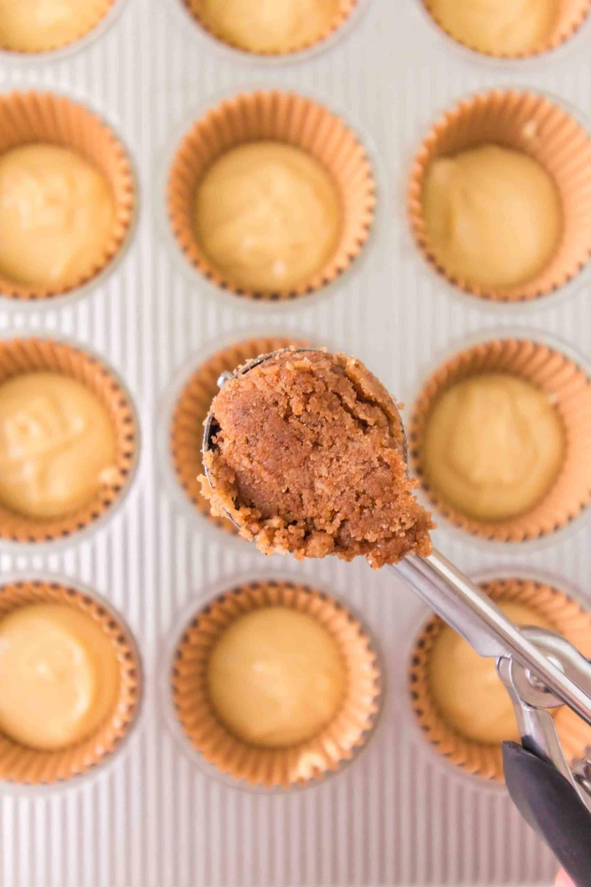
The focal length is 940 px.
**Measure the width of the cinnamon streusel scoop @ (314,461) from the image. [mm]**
~48 millimeters.

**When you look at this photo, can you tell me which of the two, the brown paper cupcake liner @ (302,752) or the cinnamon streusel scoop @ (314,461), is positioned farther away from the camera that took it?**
The brown paper cupcake liner.

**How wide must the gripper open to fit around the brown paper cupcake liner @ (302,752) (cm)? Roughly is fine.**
~7 centimeters.

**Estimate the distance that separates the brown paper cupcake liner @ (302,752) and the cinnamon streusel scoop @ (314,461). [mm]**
~139 millimeters.

